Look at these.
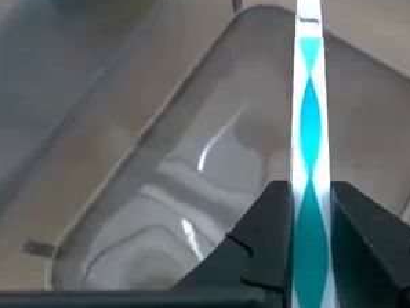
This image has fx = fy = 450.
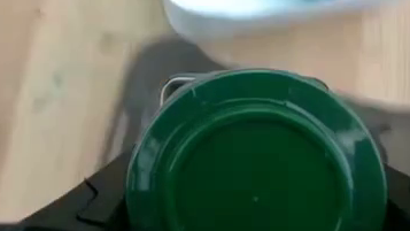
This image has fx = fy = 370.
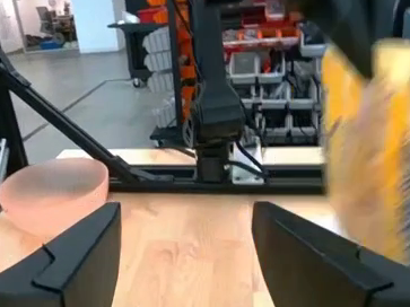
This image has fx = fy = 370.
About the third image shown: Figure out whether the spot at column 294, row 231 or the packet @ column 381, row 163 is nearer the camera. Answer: spot at column 294, row 231
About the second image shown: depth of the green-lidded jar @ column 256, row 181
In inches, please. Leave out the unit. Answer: 2.5
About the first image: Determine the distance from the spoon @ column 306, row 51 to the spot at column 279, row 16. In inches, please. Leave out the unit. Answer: 5.2
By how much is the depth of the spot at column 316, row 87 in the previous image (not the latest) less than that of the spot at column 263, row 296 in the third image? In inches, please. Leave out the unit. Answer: 13.8
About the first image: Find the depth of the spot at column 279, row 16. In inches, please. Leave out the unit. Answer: 9.0
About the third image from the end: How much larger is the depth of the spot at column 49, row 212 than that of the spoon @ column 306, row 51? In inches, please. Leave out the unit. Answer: 4.1
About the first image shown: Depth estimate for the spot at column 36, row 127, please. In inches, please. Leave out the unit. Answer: 7.9
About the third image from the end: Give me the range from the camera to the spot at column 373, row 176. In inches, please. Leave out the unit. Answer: 7.8
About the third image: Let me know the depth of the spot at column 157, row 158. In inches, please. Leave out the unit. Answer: 28.6
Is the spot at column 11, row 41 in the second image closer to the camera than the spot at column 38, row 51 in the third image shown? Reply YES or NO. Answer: YES
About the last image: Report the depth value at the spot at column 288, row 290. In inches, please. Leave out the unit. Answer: 3.4
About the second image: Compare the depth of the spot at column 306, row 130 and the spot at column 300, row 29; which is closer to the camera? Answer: spot at column 306, row 130
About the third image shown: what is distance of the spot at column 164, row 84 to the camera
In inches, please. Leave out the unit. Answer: 110.0
